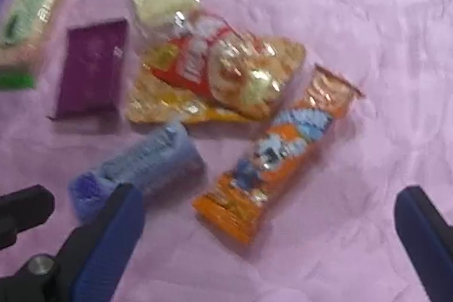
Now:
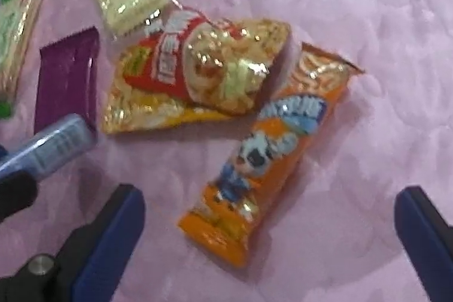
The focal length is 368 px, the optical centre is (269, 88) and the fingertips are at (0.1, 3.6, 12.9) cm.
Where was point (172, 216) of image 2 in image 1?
[187, 197]
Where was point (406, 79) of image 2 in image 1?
[397, 106]
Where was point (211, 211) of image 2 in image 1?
[224, 195]
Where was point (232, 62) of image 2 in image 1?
[254, 71]
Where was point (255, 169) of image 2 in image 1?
[268, 164]
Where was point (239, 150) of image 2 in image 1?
[255, 148]
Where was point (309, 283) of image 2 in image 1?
[301, 266]
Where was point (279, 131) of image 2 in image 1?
[291, 136]
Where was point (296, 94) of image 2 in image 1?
[309, 107]
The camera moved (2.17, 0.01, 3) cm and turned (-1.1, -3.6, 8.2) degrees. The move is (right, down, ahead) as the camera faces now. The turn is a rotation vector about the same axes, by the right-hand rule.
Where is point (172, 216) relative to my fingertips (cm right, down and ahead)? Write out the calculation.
Match in image 1: (187, 197)
Lens distortion: large, but it mostly cancels out here
Corrected for the turn = (187, 197) rotated by (1.1, 3.6, -8.2) degrees = (227, 197)
Disparity in x = 227 − 172 = 55 px
Pixels from centre = 227 − 269 = -42 px
Depth = (focal length × move right − pixels from centre × move ahead) / disparity = (368 × 2.17 − (-42) × 3) / 55 = (798.56 − (-126)) / 55 = 924.56 / 55 = 16.8 cm
Right of the camera ≈ -4.8 cm
Down from the camera ≈ 6.3 cm
From the fingertips = (right, down, depth) − fingertips = (-4.8, 6.3, 16.8) − (0.1, 3.6, 12.9) = (-4.9, 2.7, 3.9) cm
Between the fingers? no
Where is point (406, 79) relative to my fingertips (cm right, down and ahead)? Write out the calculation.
Match in image 1: (397, 106)
Lens distortion: too large to triangulate
Depth by eye ≈ 17.0 cm
Right of the camera ≈ 6.6 cm
Down from the camera ≈ -0.4 cm
From the fingertips = (right, down, depth) − fingertips = (6.6, -0.4, 17.0) − (0.1, 3.6, 12.9) = (6.5, -4.0, 4.1) cm
Between the fingers? no
